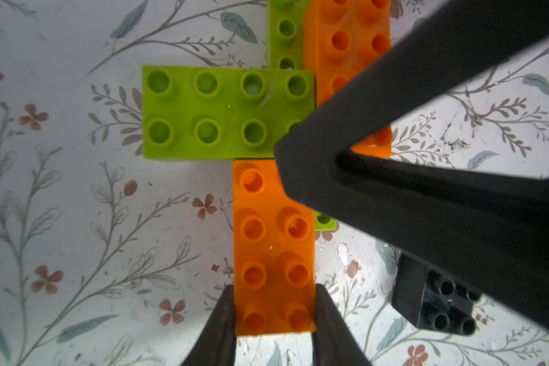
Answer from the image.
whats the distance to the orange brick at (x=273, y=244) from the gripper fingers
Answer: 0.032 metres in a straight line.
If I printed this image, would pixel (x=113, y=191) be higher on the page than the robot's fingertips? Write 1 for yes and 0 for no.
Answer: 1.
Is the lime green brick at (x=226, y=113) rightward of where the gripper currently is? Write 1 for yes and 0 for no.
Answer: 0
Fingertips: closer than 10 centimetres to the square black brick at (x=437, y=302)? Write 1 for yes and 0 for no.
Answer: 1
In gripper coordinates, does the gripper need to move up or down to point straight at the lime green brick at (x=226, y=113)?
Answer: Go up.
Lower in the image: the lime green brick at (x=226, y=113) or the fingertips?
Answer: In the image, the fingertips appear lower than the lime green brick at (x=226, y=113).
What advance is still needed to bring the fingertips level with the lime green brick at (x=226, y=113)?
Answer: 0.015 metres more.
